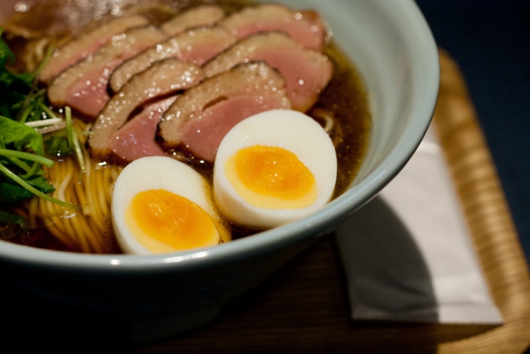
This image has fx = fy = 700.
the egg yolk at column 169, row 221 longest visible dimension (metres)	0.035
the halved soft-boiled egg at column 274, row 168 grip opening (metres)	0.043
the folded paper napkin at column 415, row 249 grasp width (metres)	0.058
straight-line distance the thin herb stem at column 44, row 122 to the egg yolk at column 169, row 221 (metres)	0.082
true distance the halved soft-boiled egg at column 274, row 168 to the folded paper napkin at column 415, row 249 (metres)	0.089
